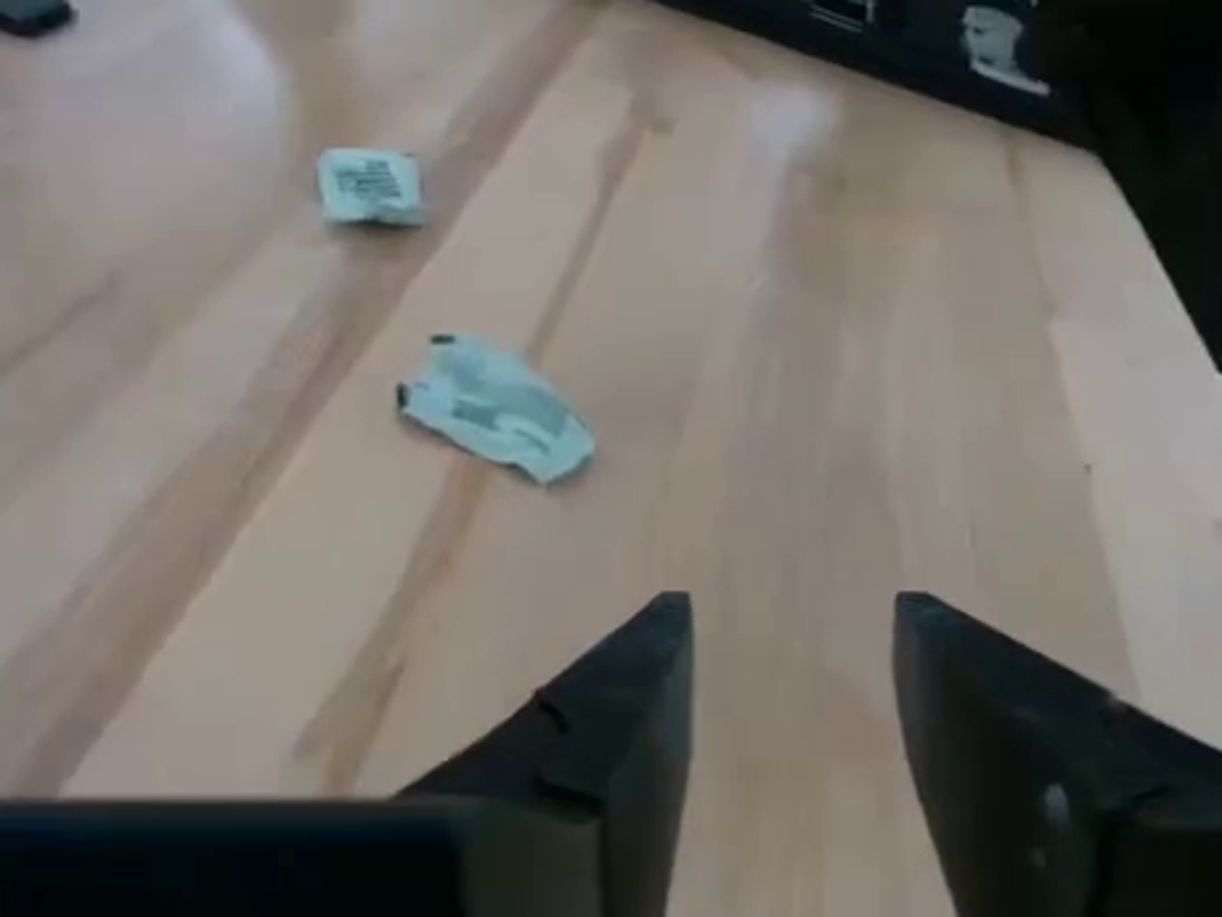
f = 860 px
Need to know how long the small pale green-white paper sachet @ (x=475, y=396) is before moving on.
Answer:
About 5.3cm.
